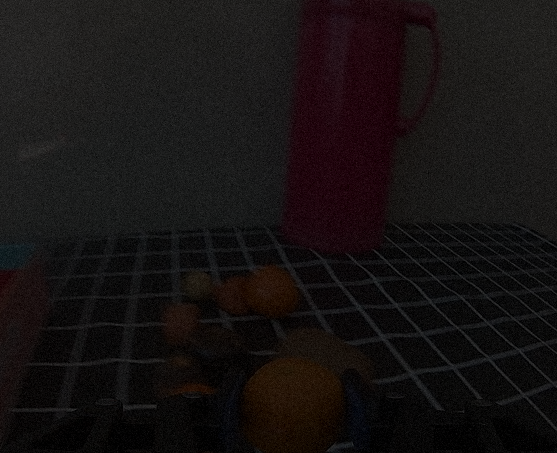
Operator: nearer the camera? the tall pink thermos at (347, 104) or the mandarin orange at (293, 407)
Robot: The mandarin orange.
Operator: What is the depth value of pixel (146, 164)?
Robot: 0.497 m.
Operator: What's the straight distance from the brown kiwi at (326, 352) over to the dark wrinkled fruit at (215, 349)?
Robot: 0.070 m.
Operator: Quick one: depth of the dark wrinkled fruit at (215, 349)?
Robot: 0.232 m.
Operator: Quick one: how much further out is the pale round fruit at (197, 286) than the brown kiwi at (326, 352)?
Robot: 0.116 m.
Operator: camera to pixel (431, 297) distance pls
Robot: 0.370 m.
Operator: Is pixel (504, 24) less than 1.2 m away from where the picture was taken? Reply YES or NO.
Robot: YES.
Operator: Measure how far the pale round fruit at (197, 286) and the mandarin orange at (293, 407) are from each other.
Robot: 0.229 m.
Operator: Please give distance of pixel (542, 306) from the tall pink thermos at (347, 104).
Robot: 0.313 m.
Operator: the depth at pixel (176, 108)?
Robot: 0.485 m.
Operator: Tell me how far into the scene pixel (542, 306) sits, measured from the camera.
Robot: 0.360 m.
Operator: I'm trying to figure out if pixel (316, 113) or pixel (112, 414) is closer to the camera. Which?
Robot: Pixel (112, 414).
